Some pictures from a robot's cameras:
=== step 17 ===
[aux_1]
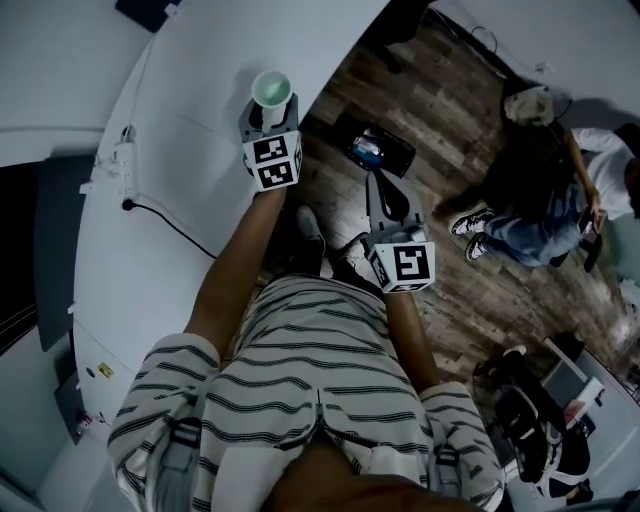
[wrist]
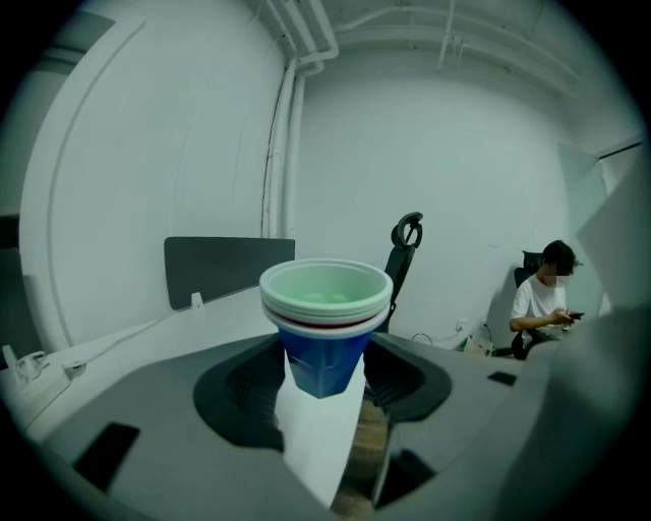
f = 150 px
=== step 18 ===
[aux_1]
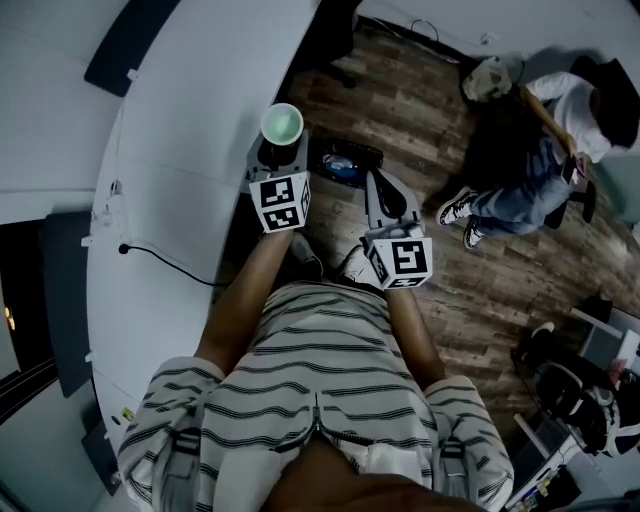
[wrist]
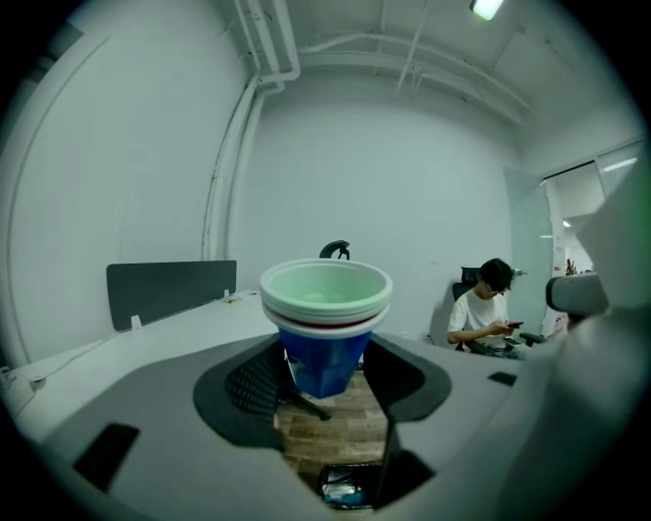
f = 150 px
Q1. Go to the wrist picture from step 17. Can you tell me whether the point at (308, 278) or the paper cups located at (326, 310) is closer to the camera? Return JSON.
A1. {"result": "paper cups located at (326, 310)"}

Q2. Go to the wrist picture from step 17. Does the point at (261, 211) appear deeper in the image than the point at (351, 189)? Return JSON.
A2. {"result": false}

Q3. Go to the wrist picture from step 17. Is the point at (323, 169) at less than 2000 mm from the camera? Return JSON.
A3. {"result": true}

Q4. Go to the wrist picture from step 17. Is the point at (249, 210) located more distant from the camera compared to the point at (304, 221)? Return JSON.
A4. {"result": false}

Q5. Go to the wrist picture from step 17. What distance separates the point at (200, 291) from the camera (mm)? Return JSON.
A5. {"result_mm": 462}

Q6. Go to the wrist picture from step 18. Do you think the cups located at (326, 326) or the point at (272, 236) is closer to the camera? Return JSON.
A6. {"result": "cups located at (326, 326)"}

